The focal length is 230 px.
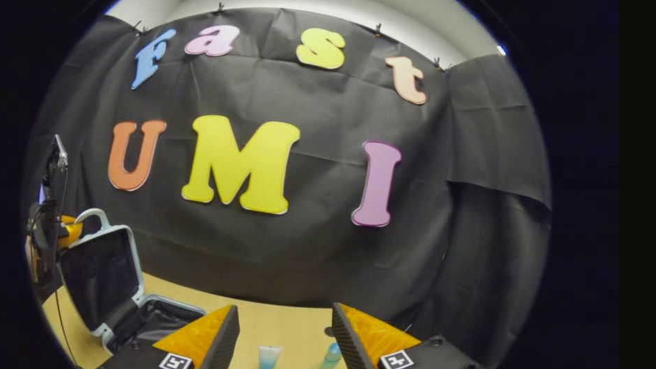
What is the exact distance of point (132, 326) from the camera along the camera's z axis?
305 mm

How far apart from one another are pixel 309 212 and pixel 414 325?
31.58 inches

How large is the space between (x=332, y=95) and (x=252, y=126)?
1.010 feet

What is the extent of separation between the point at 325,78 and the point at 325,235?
639 millimetres

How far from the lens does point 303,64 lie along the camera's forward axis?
2.473ft

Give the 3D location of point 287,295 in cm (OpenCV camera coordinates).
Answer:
(-13.5, 45.4, 72.8)

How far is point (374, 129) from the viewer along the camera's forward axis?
2.614 ft

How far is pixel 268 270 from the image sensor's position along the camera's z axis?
0.713 meters

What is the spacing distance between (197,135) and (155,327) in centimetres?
71.1

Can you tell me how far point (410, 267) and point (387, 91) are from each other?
78.1cm

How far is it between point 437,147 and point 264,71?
742 millimetres

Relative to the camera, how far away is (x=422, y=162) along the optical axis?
85.5 centimetres

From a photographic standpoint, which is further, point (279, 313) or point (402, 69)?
point (402, 69)

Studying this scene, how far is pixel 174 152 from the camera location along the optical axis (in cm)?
66.8

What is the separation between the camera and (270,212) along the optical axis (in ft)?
2.354

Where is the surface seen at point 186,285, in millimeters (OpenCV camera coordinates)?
(-517, 412, 646)

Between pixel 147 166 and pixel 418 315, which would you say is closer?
pixel 147 166

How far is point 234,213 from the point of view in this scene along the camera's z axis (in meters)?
0.694

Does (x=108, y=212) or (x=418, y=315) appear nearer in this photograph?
(x=108, y=212)

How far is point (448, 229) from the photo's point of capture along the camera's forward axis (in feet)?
2.892

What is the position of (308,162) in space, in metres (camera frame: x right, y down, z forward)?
(-0.061, -0.082, 0.746)
